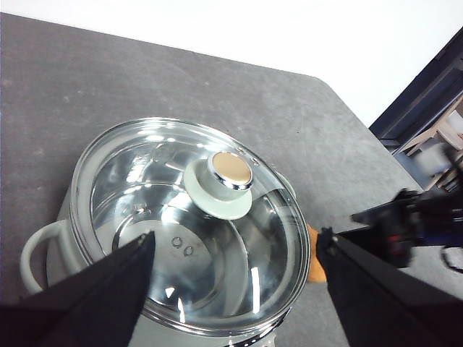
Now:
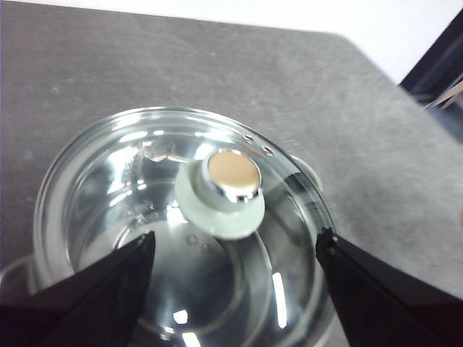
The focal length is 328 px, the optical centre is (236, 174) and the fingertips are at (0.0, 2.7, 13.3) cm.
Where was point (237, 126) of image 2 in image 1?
[231, 142]
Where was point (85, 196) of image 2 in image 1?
[107, 181]
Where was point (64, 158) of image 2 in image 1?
[93, 147]
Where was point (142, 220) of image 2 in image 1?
[143, 213]
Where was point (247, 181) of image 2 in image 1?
[241, 176]
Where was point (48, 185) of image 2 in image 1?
[81, 166]
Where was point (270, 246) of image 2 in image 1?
[247, 244]
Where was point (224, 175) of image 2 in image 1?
[224, 170]
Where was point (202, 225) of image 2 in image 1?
[204, 206]
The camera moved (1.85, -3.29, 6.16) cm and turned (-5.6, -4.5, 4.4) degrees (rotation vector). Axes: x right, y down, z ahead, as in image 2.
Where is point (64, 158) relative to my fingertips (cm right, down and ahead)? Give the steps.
In image 1: (93, 147)
Lens distortion: small
Without the rotation = (93, 147) rotated by (5.6, 4.5, -4.4) degrees = (118, 126)
Disparity in x = 118 - 64 = 54 px
Pixels from centre = 118 - 236 = -118 px
Depth = (focal length * move right - pixels from centre * move ahead) / disparity = (328 * 1.85 - (-118) * 6.16) / 54 = (606.8 - (-726.88)) / 54 = 1333.68 / 54 = 24.7 cm
Right of the camera = (x - centre x) * depth / focal length = (64 - 236) * 24.7 / 328 = -13.0 cm
Down from the camera = (y - centre y) * depth / focal length = (158 - 174) * 24.7 / 328 = -1.2 cm
From the fingertips = (right, down, depth) - fingertips = (-13.0, -1.2, 24.7) - (0.0, 2.7, 13.3) = (-13.0, -3.9, 11.4) cm
Between the fingers? no
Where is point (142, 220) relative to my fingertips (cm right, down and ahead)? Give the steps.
In image 1: (143, 213)
Lens distortion: small
Without the rotation = (143, 213) rotated by (5.6, 4.5, -4.4) degrees = (173, 186)
Disparity in y = 186 - 220 = -34 px
Pixels from centre = 186 - 174 = 12 px
Depth = (focal length * move down - pixels from centre * move ahead) / disparity = (328 * (-3.29) - 12 * 6.16) / (-34) = (-1079.12 - 73.92) / (-34) = -1153.04 / (-34) = 33.9 cm
Right of the camera = (x - centre x) * depth / focal length = (142 - 236) * 33.9 / 328 = -9.7 cm
Down from the camera = (y - centre y) * depth / focal length = (220 - 174) * 33.9 / 328 = 4.8 cm
From the fingertips = (right, down, depth) - fingertips = (-9.7, 4.8, 33.9) - (0.0, 2.7, 13.3) = (-9.7, 2.1, 20.6) cm
Between the fingers? no
